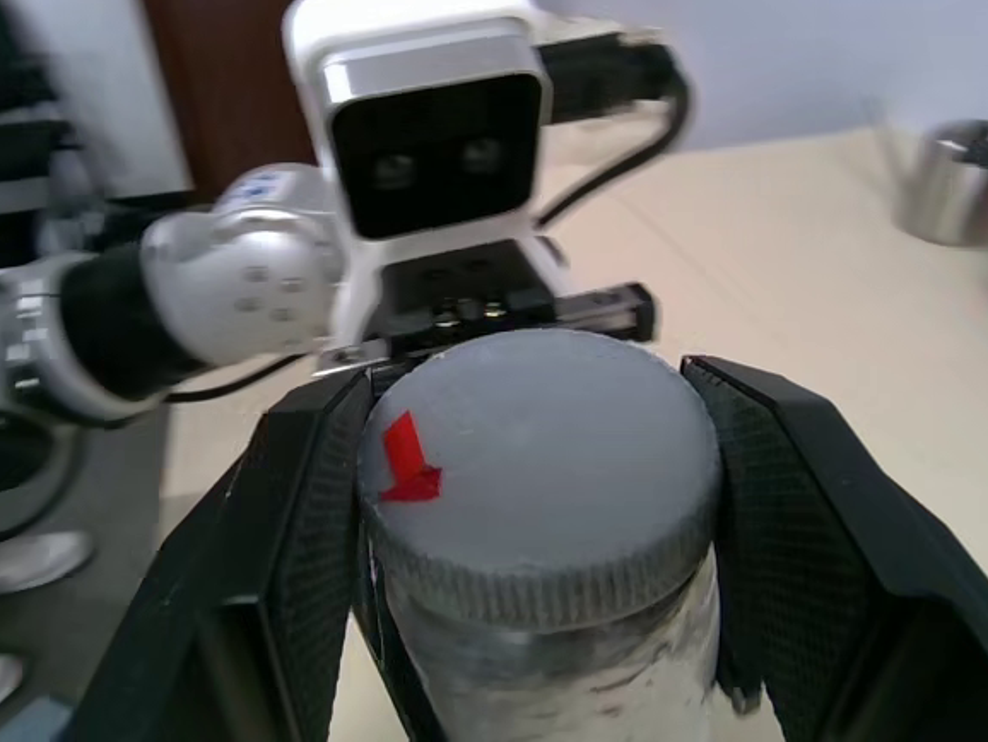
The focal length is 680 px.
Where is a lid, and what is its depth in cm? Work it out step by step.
Location: (529, 467)
Edges: (359, 479), (718, 479)
Size in the image = 718 - 359 = 359 px
Physical size ≈ 4.4 cm
Distance = focal length * physical size / size in the image = 680 * 4.4 / 359 = 8.3 cm
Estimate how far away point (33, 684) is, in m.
1.028
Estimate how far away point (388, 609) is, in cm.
8.8
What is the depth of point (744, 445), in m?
0.081
